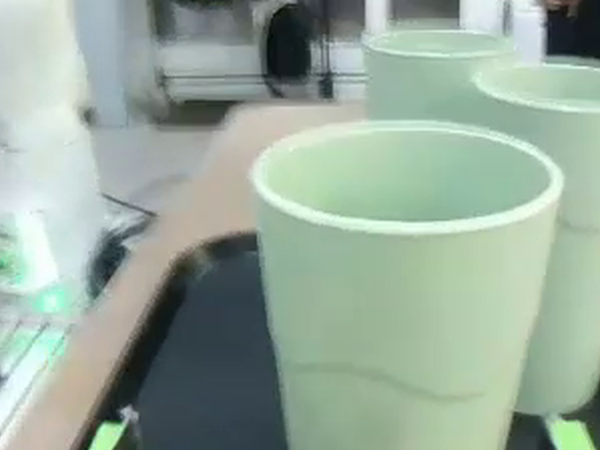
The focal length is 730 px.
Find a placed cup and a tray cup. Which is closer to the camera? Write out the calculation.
Placed cup: at (422, 71), depth ≈ 37.1 cm
Tray cup: at (404, 230), depth ≈ 16.5 cm
Compare the depths: 16.5 < 37.1
Closer: tray cup
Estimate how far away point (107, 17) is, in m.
3.720
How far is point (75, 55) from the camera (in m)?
0.691
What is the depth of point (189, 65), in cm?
439.9
